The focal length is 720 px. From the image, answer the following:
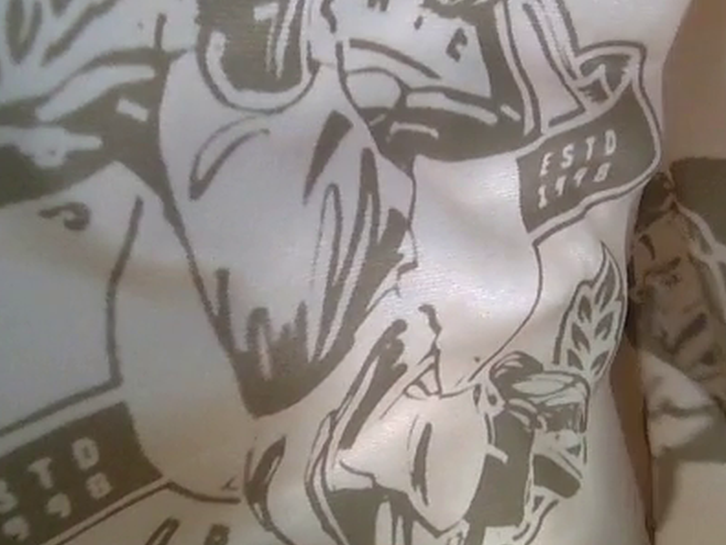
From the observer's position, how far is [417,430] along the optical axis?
0.11 metres

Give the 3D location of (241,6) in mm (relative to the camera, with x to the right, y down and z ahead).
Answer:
(-13, -27, 75)

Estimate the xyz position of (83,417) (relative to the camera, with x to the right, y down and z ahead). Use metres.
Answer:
(-0.028, 0.015, 0.071)

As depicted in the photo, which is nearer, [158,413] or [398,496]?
[158,413]

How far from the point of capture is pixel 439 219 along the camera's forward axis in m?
0.10

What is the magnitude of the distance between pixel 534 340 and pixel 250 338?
0.181 ft

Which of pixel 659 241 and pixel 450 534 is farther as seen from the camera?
pixel 659 241

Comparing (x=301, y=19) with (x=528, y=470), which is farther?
(x=528, y=470)

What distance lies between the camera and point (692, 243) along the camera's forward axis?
0.419ft

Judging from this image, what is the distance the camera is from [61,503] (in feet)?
0.24

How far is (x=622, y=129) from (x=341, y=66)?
0.05 m

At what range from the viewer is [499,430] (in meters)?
0.12

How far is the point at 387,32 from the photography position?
0.09 metres

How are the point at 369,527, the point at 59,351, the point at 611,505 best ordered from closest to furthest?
the point at 59,351, the point at 369,527, the point at 611,505

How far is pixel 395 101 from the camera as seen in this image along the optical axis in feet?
0.30

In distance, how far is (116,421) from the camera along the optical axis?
0.07 m

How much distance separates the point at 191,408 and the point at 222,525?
21mm

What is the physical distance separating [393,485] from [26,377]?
58 mm

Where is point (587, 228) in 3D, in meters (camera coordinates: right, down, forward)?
(0.036, -0.007, 0.118)

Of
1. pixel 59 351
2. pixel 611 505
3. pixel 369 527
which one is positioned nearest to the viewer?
pixel 59 351

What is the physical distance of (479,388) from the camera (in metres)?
0.12

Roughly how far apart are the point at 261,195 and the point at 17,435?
3.5cm

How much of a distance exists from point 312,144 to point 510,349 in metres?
0.05
